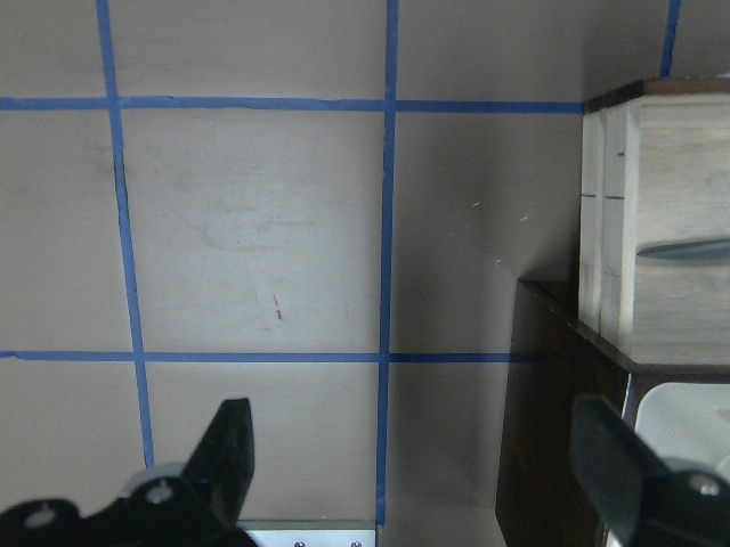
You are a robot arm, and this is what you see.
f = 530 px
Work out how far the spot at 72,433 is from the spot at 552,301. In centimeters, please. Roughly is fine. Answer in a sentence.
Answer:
They're about 47 centimetres apart.
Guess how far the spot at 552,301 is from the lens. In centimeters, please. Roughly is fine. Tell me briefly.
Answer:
Roughly 44 centimetres from the viewpoint.
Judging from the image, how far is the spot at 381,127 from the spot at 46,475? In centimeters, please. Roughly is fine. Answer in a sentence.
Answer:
It comes to 47 centimetres.
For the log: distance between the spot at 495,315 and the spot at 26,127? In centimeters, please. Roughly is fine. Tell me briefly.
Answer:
Straight line: 45 centimetres.
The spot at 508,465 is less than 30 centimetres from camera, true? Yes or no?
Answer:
no
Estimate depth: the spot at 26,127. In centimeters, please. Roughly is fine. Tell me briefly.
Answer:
46 centimetres.
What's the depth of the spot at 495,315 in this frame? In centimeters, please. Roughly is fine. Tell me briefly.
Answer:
Roughly 50 centimetres from the viewpoint.
